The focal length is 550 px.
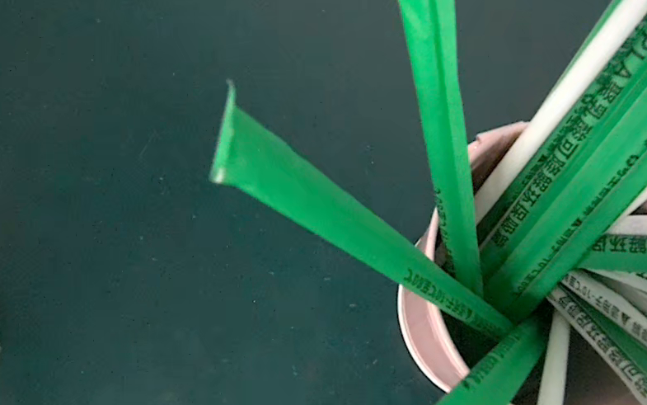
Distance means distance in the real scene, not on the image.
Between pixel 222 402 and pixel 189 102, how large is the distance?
0.152 m

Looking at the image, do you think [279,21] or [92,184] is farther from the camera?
[279,21]

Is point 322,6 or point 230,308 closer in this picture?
point 230,308

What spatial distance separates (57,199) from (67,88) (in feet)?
0.196

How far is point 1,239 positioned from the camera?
0.986 feet

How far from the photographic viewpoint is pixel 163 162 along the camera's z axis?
310 millimetres

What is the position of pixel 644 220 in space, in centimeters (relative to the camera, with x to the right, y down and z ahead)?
(10.8, 0.6, 17.7)

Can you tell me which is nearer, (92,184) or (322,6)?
(92,184)

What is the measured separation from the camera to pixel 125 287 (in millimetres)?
293

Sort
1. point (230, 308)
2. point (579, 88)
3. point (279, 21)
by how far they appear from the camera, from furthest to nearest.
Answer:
point (279, 21) > point (230, 308) > point (579, 88)

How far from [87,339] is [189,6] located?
18.2cm

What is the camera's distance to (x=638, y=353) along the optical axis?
13.7cm

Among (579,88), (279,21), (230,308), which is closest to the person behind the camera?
(579,88)

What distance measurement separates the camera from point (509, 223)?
0.192 meters

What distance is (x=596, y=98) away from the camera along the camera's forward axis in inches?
6.23

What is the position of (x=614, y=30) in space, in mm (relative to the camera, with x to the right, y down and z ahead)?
(76, -42, 138)

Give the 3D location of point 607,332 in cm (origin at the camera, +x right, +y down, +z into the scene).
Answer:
(8.1, 3.5, 15.2)

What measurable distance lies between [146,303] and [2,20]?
17.8cm

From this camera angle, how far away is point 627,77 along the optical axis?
0.149 metres

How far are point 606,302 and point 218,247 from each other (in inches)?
7.62

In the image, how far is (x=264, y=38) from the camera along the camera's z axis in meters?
0.329

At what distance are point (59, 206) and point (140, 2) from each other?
0.120 metres

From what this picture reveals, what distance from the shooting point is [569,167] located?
0.562 feet
